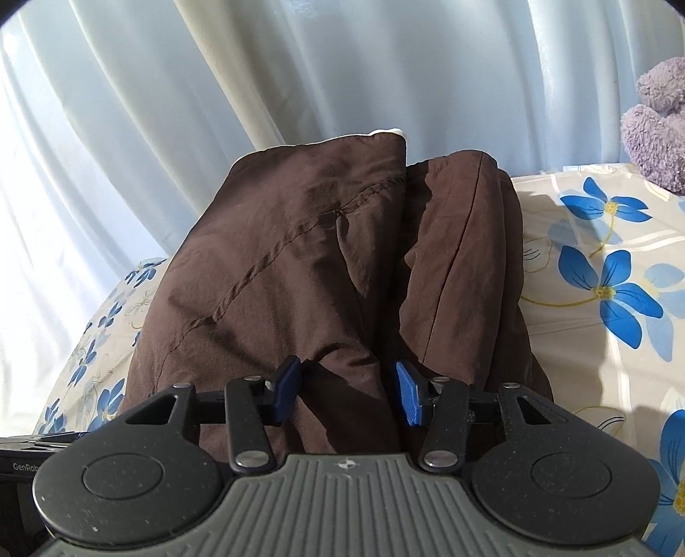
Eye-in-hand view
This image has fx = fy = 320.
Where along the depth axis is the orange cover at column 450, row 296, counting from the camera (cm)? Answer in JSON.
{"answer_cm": null}

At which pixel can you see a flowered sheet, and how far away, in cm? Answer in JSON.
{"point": [600, 279], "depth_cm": 17.4}

